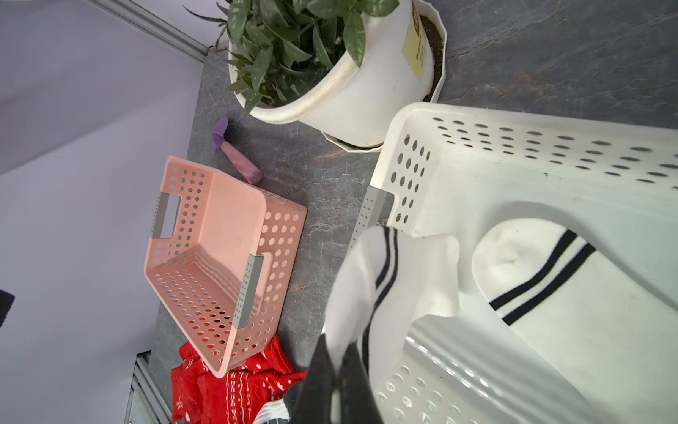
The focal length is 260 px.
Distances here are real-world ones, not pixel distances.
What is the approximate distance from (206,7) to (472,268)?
22.40 inches

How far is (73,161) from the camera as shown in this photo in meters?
0.475

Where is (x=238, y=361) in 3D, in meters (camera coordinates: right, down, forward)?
(-0.121, 0.167, 0.308)

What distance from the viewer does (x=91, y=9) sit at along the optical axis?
44.8cm

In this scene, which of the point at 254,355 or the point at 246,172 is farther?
the point at 246,172

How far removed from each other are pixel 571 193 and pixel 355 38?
18.8cm

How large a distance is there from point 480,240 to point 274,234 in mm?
211

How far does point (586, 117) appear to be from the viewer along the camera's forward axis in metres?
0.194

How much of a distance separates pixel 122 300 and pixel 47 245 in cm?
18.2

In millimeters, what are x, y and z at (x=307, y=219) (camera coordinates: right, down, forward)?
(-42, 8, 342)

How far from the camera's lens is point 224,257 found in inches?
17.38

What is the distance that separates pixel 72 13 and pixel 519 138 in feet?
2.326

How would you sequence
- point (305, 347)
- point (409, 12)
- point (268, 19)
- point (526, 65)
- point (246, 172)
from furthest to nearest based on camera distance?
point (246, 172)
point (305, 347)
point (526, 65)
point (409, 12)
point (268, 19)

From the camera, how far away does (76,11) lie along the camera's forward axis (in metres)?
0.435

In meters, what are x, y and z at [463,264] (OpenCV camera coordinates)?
(0.110, 0.043, 0.231)

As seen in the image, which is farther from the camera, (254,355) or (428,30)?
(254,355)

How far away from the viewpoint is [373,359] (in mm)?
93

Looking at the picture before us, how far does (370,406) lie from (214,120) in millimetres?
556

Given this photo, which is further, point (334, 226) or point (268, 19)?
point (334, 226)

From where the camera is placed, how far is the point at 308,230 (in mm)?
339

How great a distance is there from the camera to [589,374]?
0.179m

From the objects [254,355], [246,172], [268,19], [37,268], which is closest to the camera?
[268,19]

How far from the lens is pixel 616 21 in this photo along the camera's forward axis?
7.36 inches
